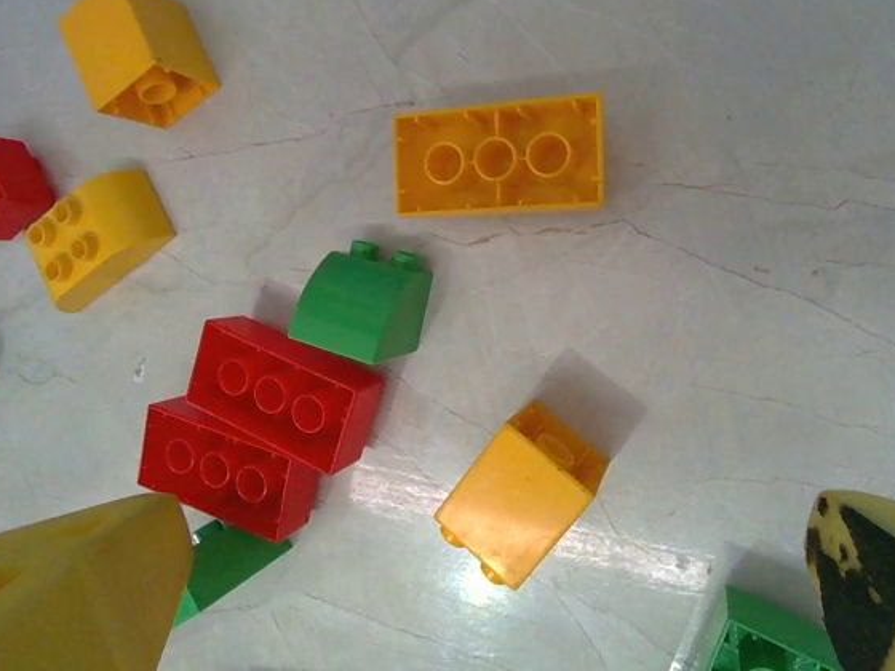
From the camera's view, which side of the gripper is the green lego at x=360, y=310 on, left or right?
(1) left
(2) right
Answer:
1
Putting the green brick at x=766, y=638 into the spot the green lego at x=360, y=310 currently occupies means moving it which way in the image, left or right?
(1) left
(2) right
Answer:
1
